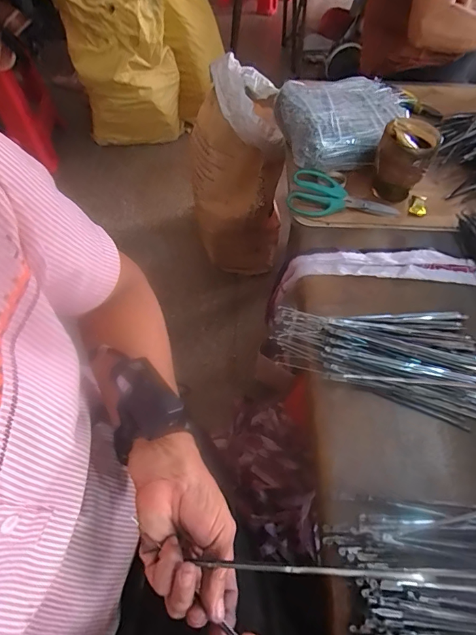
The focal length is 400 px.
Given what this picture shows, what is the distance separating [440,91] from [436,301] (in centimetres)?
67.4

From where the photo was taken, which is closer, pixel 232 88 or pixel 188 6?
pixel 232 88

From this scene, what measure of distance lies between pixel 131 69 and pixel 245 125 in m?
0.814

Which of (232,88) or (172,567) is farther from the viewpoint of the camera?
(232,88)

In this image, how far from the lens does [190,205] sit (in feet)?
5.494

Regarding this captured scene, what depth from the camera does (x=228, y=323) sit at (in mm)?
1316

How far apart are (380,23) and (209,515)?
1297mm

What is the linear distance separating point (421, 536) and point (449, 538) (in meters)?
0.028

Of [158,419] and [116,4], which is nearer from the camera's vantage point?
[158,419]

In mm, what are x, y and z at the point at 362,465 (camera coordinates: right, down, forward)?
(134, 160, 428)

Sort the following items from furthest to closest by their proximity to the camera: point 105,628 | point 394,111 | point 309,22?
point 309,22, point 394,111, point 105,628

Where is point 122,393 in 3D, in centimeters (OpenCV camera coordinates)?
(-9.1, 6.0, 31.2)

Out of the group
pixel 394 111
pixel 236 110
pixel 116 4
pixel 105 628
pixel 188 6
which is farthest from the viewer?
pixel 188 6

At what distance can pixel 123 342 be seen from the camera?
370 mm

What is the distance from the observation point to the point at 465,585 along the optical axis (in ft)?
1.150

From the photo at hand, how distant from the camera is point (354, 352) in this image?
0.491 metres

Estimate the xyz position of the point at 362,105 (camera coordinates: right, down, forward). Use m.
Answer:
(0.231, -0.394, 0.735)

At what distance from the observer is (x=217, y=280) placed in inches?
55.59

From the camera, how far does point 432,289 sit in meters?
0.577

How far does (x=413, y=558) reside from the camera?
1.189 ft

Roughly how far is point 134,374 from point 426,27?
1007mm

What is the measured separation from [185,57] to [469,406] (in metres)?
1.768

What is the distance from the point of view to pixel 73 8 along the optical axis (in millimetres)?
1339
